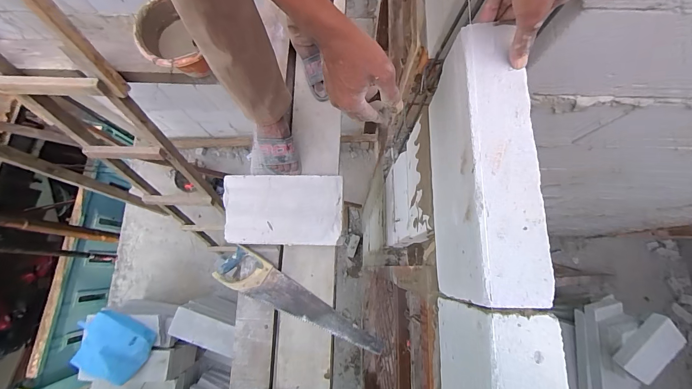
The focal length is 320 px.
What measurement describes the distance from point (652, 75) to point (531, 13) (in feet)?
1.202

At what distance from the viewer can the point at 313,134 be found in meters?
1.026

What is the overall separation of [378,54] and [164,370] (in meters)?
2.648

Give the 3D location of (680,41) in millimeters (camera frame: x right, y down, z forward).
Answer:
(473, -216, 448)

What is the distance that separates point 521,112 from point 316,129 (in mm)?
725

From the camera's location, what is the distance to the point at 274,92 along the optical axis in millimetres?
811

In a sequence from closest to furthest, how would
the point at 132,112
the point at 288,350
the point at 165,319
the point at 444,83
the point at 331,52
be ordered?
the point at 331,52 → the point at 444,83 → the point at 288,350 → the point at 132,112 → the point at 165,319

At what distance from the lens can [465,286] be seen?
0.391 meters

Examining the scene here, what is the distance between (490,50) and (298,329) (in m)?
0.842

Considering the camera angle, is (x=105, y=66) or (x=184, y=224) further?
(x=184, y=224)

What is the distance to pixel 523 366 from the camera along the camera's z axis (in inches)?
12.56

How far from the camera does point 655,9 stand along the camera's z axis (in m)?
0.389

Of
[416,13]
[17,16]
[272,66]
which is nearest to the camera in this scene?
[416,13]

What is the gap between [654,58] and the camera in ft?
1.587

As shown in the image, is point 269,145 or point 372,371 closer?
point 269,145

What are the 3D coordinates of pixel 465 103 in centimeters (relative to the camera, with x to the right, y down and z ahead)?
(15.0, -11.4, 39.8)

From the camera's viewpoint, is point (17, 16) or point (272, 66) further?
point (17, 16)

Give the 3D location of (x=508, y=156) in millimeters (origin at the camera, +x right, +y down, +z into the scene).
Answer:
(187, -44, 365)

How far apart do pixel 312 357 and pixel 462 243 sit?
69.8cm

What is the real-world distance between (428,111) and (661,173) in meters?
1.009

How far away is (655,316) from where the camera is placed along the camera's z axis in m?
1.929

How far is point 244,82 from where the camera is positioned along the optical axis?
0.703m

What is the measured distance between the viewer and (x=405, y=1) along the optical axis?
3.104 feet
